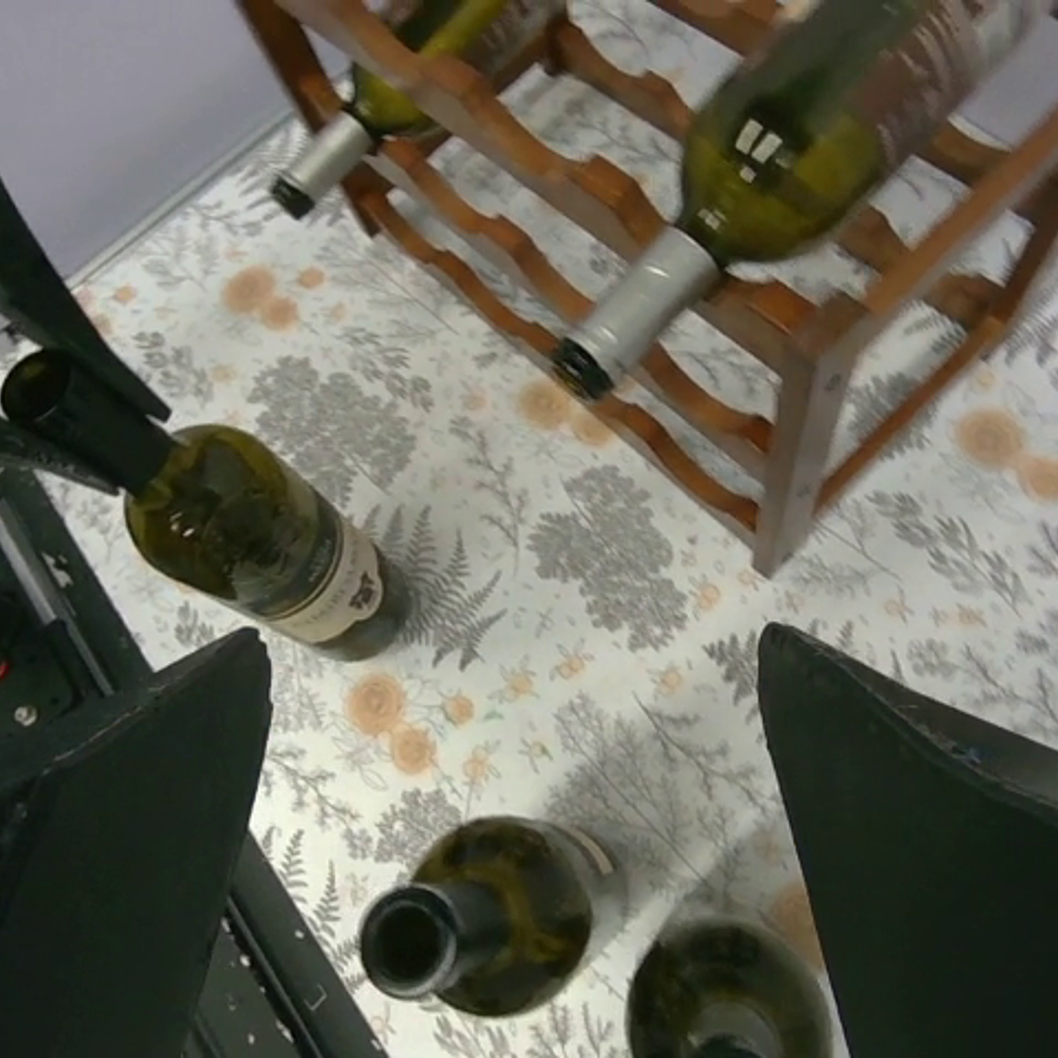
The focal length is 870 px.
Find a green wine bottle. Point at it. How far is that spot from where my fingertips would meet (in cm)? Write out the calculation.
Where the fingertips would meet: at (509, 651), depth ≈ 14.9 cm
Green wine bottle: at (508, 902), depth ≈ 30.3 cm
Ahead = object depth − fingertip depth = 30.3 − 14.9 = 15.4 cm
Right of the fingertips ≈ -0.2 cm
Down from the fingertips ≈ 10.9 cm
Distance = √(ahead² + right² + down²) = √(15.4² + (-0.2)² + 10.9²) = 18.9 cm
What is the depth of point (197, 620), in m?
0.617
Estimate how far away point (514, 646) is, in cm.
56.2
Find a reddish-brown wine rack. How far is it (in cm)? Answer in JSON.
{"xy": [803, 430], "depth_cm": 34.8}
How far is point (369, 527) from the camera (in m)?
0.613
